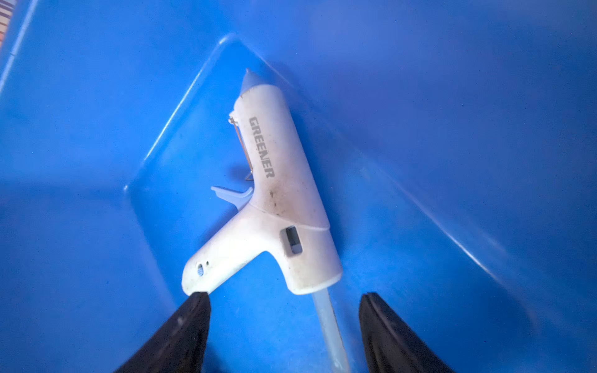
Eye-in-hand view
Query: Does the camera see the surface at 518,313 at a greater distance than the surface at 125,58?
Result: nope
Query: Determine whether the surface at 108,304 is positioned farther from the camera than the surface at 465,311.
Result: yep
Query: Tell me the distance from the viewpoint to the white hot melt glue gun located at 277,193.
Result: 141 mm
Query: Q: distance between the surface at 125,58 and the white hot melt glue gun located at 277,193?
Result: 198 mm
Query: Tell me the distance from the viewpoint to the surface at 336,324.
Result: 144 mm
